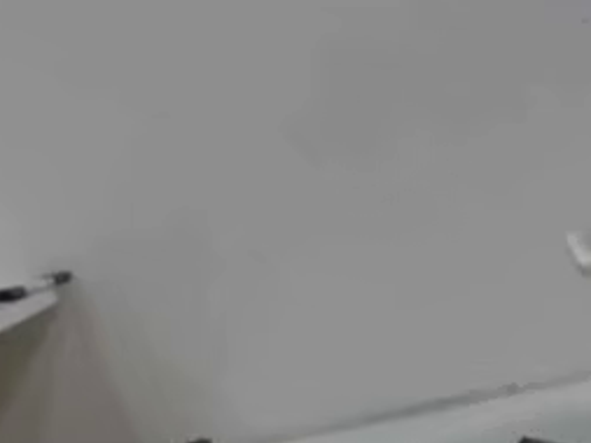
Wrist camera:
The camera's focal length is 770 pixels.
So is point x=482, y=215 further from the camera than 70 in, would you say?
nope

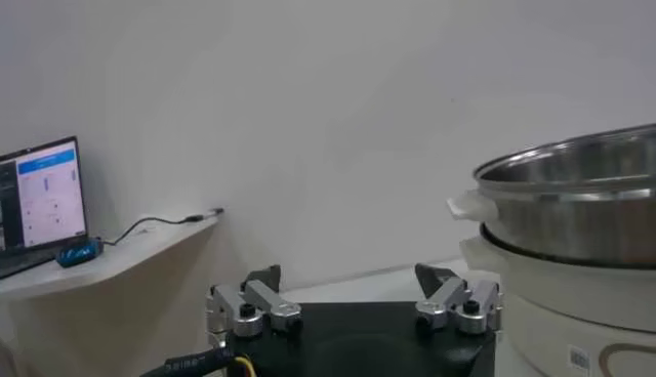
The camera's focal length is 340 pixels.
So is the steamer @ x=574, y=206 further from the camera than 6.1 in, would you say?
yep

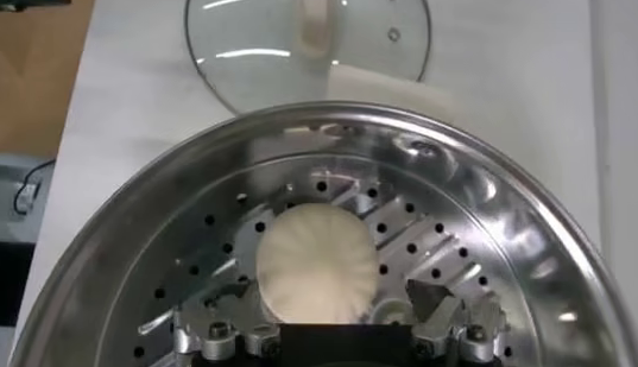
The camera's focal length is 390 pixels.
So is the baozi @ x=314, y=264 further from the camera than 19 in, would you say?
nope

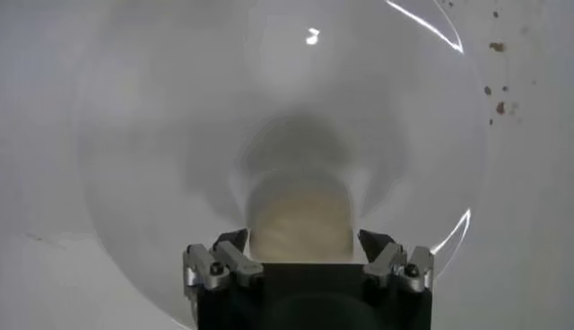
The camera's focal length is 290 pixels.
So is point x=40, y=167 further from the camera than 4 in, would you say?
yep

